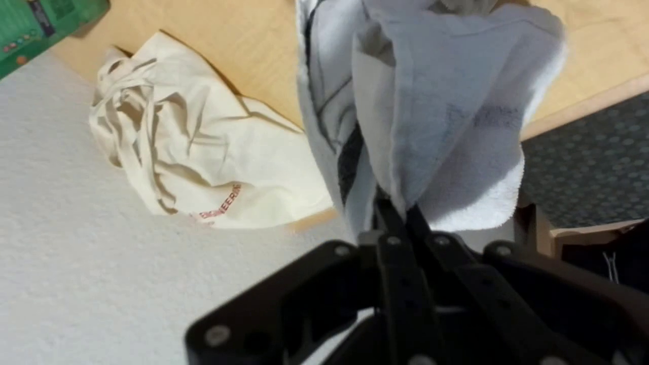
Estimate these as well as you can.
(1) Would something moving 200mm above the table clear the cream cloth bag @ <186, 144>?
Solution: Yes
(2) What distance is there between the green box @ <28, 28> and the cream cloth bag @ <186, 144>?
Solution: About 164mm
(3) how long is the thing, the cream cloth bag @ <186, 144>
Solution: About 311mm
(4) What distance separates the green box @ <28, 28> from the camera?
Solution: About 325mm
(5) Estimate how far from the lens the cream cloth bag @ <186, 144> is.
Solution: About 410mm
